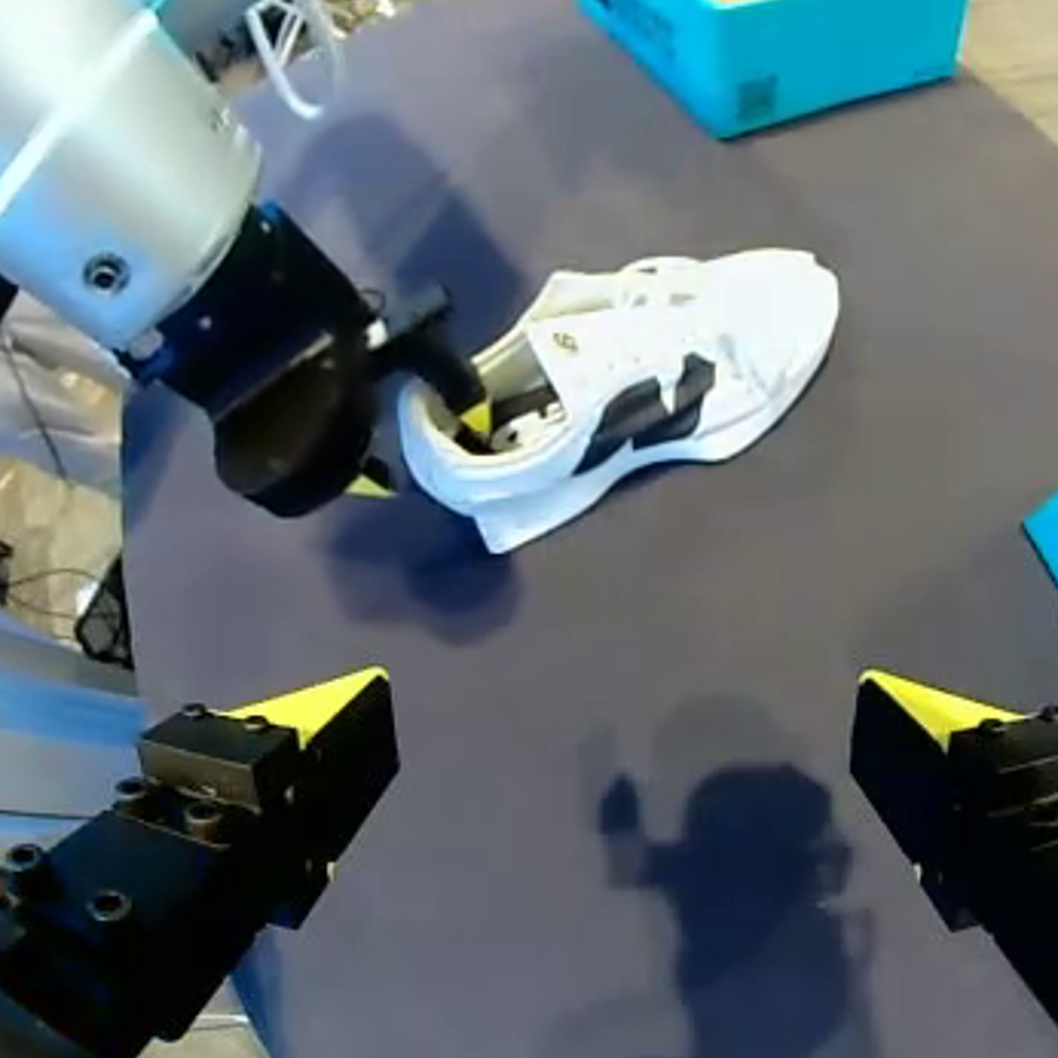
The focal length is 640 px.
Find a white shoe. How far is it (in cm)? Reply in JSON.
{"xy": [646, 383], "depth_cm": 34.5}
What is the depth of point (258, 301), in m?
0.20
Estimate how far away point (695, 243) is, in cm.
48.5
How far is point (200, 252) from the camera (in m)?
0.16
